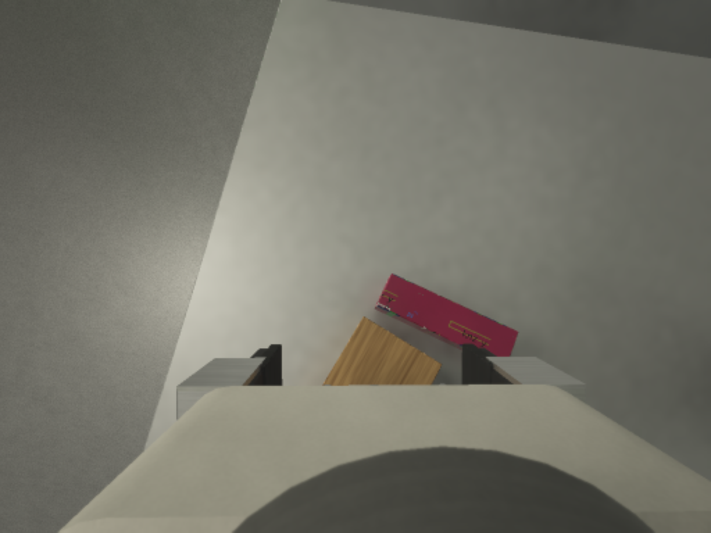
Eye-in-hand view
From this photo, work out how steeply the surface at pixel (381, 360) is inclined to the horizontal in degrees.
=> 0
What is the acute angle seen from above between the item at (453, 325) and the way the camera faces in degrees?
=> 66
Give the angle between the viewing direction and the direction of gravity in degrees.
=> 13
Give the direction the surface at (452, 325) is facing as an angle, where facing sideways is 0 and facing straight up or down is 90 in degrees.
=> 90
